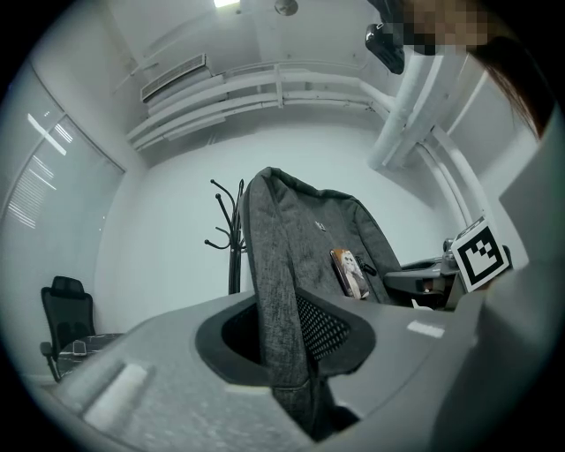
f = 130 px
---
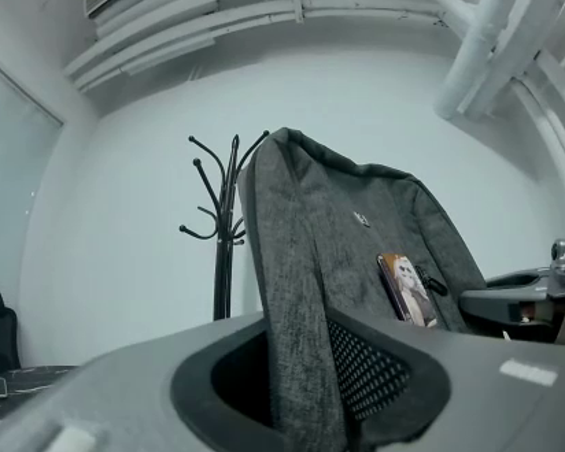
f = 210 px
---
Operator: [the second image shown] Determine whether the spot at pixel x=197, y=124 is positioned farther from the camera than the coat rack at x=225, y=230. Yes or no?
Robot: yes
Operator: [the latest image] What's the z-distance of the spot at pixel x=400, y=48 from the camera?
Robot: 110.0 centimeters
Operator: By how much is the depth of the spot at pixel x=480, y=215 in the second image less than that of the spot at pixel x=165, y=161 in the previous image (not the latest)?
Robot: 69.1 centimeters
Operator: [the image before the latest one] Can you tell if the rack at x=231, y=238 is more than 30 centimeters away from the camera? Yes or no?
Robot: yes
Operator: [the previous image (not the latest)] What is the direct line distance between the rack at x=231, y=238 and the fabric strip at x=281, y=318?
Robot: 55.3 centimeters
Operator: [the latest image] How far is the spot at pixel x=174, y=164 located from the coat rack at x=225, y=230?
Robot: 77.2 centimeters
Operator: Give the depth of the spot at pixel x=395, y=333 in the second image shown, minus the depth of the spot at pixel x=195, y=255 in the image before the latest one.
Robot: -77.1 centimeters
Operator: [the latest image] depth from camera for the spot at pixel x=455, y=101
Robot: 77.3 centimeters
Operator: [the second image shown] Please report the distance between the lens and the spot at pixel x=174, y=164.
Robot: 112.9 centimeters
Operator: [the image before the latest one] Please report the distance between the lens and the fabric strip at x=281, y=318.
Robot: 7.8 centimeters
